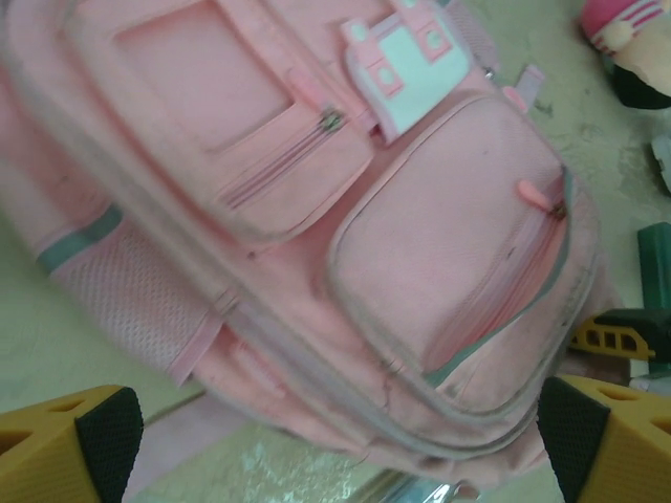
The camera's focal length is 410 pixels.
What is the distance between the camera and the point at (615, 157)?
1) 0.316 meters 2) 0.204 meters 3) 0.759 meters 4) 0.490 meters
4
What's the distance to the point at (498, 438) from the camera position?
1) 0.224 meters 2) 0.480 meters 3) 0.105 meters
1
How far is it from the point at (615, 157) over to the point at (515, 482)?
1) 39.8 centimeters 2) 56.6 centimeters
1
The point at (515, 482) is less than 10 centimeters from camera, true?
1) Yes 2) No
2
